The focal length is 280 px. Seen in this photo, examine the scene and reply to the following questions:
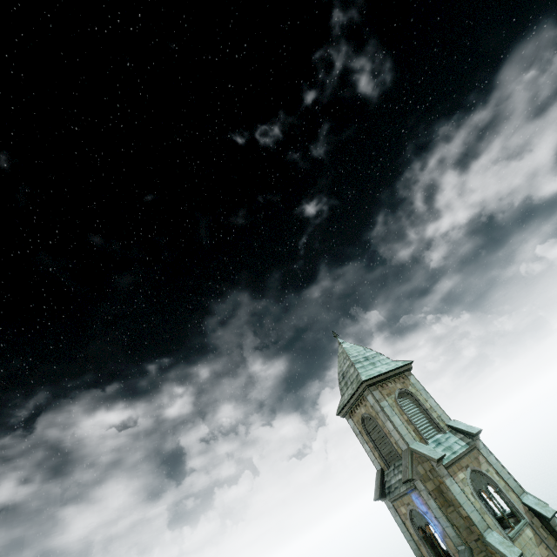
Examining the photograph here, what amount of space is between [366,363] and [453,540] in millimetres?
11363

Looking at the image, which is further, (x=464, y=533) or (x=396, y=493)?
(x=396, y=493)

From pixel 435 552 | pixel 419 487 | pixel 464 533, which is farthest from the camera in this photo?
pixel 435 552

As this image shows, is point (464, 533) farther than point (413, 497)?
No

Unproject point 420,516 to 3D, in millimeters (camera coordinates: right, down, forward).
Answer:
(9045, 15131, 17703)

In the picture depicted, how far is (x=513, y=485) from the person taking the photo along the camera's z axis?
57.1 feet

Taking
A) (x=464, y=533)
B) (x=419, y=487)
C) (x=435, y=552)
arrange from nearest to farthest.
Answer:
(x=464, y=533) → (x=419, y=487) → (x=435, y=552)

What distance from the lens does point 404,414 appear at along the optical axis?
20359 mm

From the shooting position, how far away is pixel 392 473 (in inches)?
789

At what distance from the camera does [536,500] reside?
54.7ft

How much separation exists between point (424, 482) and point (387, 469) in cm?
378

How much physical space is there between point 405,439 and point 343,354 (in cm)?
832

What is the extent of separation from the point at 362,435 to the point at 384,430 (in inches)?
115

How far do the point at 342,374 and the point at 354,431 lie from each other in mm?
4583

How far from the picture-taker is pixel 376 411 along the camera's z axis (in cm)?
2094

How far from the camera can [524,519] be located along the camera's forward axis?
16.0 metres

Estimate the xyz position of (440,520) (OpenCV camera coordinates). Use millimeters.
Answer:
(9498, 14132, 16297)

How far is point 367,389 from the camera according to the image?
2145cm

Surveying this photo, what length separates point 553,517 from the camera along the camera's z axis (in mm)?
15805

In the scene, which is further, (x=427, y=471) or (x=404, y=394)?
(x=404, y=394)

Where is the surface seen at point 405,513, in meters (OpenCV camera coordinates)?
(8.50, 15.74, 18.69)

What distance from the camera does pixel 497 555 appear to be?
14.5 m

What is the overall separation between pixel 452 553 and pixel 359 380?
34.2 ft
